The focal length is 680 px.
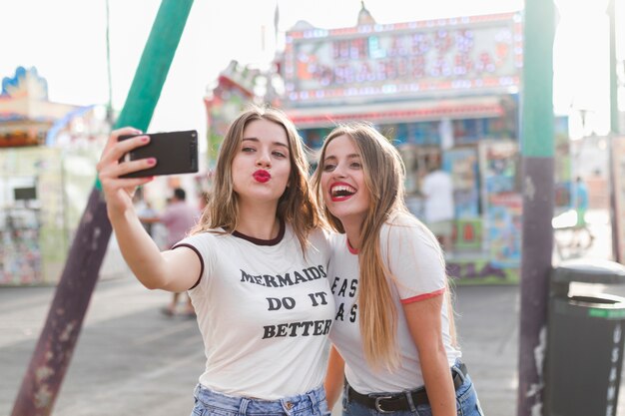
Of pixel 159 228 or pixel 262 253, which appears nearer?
pixel 262 253

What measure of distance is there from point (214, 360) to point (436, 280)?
789mm

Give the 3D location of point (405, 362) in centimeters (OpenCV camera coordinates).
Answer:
(33, 55, 240)

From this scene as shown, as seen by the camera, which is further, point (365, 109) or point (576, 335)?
point (365, 109)

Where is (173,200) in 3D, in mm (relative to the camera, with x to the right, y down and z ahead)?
(-1896, -109, 9195)

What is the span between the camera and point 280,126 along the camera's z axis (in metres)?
2.43

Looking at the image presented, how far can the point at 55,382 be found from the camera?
321cm

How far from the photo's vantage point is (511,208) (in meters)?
11.4

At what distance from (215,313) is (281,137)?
26.3 inches

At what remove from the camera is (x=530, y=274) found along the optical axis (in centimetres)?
356

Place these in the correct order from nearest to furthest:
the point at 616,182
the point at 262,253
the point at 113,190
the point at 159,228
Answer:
the point at 113,190 → the point at 262,253 → the point at 616,182 → the point at 159,228

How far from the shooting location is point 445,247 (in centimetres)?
1166

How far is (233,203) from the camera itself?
7.82ft

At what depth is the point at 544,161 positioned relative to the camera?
3.57 meters

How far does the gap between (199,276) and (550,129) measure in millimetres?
2248

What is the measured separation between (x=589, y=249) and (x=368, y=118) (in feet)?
23.3

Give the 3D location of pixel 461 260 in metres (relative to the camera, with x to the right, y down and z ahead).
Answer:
(2.53, 0.90, 11.43)

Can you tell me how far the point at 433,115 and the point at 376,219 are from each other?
9980 mm

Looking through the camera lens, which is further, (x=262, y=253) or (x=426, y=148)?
(x=426, y=148)

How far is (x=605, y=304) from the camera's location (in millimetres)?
3393

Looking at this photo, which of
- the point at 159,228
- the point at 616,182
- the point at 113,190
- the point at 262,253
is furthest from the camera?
the point at 159,228

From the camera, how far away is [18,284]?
506 inches

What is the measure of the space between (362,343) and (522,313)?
1556mm
